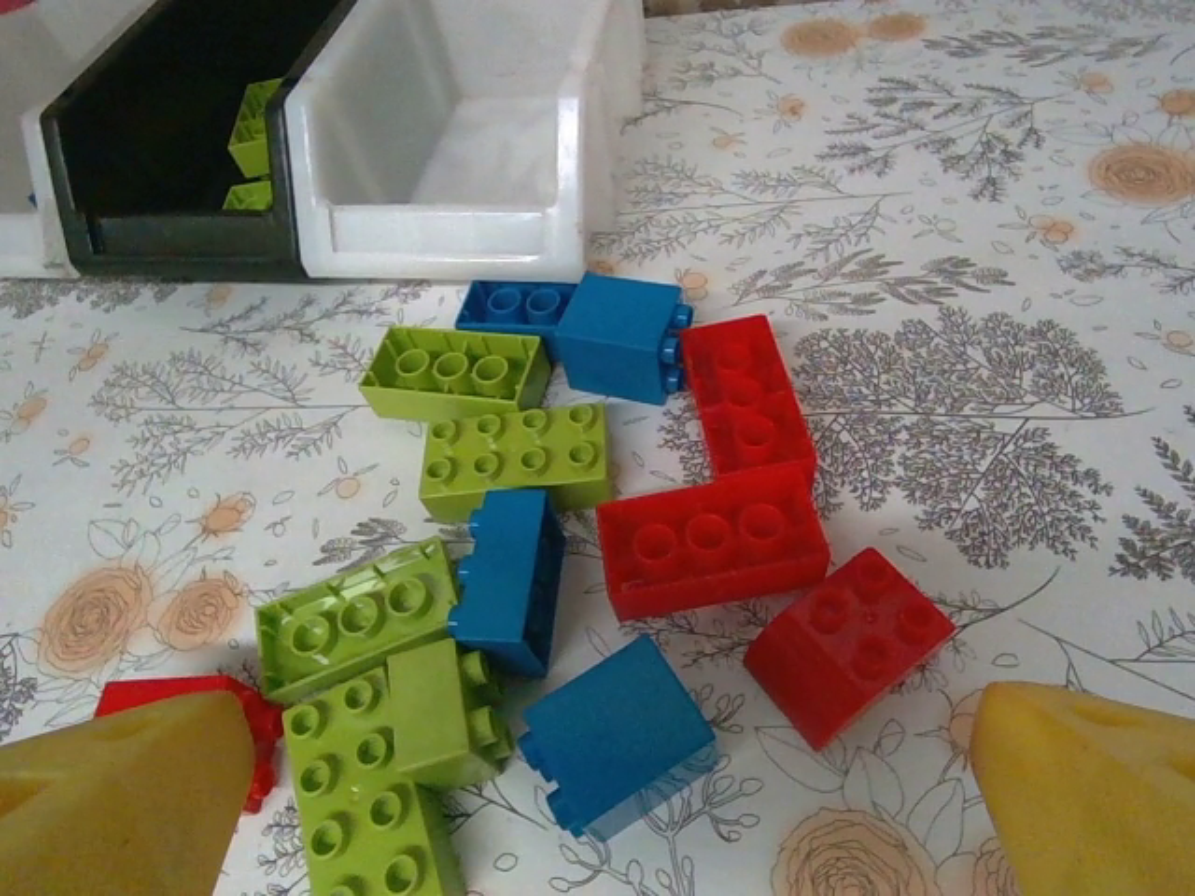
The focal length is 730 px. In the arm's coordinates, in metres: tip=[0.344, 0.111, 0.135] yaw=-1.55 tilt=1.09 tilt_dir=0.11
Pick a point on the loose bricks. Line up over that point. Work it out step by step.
Loose bricks: pixel (505, 579)
Where the gripper would land: (685, 856)
Gap right in the picture ~ -0.044 m
Gap up in the picture ~ 0.067 m
Picture right, in the arm's axes = (cos(yaw), sin(yaw)) = (cos(-1.55), sin(-1.55)) = (0.021, -1.000)
Picture up, in the arm's axes = (-sin(yaw), cos(yaw)) = (1.000, 0.021)
Move = gap right * picture right + gap up * picture up = -0.044 * (0.021, -1.000) + 0.067 * (1.000, 0.021) = (0.066, 0.045) m
New position = tip + move = (0.344, 0.111) + (0.066, 0.045) = (0.410, 0.156) m
Distance to move = sqrt(0.066**2 + 0.045**2) = 0.080 m
Lined up before the move (within 0.02 m)? 0.080 >= 0.02, so no
